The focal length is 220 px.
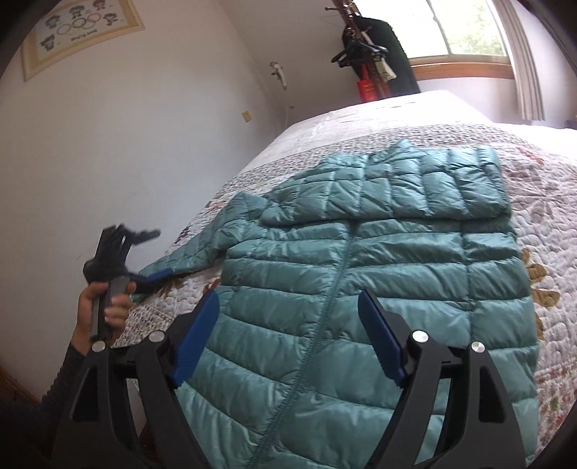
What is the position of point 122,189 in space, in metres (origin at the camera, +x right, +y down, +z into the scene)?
(-0.853, -0.242, 0.873)

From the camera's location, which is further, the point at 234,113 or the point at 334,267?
the point at 234,113

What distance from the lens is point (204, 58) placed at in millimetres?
1182

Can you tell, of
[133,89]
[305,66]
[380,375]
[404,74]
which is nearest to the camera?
[380,375]

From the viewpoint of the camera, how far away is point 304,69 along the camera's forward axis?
157.4cm

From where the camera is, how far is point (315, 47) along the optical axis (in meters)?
1.391

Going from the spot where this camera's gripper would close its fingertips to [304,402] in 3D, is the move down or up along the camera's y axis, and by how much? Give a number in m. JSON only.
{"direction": "down", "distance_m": 0.099}

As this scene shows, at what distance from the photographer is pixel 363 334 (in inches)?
6.85

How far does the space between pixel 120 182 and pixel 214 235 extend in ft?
2.846

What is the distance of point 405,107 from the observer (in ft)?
2.465

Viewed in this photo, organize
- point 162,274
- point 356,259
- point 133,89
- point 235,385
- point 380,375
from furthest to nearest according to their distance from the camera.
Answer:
point 133,89 → point 162,274 → point 356,259 → point 235,385 → point 380,375

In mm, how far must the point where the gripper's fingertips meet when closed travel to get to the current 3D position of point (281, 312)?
120

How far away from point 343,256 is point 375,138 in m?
0.491

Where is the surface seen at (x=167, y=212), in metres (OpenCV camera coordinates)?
(-0.687, -0.142, 1.110)

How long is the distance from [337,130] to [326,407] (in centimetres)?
90.3

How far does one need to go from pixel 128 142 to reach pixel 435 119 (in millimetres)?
1388

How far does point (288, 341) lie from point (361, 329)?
0.245 feet

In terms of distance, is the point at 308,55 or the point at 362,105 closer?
the point at 362,105

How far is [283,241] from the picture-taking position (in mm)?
342

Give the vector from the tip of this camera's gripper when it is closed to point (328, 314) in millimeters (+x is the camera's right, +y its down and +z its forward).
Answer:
(37, 40, 82)

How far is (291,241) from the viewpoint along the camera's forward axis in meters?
0.334

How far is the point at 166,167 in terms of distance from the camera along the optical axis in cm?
108.3

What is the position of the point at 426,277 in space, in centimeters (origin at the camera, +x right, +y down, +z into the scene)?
(13.2, 3.8, 18.3)

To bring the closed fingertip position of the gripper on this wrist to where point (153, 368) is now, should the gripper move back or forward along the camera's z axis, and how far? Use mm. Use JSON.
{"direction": "back", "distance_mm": 74}

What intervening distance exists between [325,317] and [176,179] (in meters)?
1.240

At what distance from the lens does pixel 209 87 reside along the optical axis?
4.167 ft

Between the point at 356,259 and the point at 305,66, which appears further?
the point at 305,66
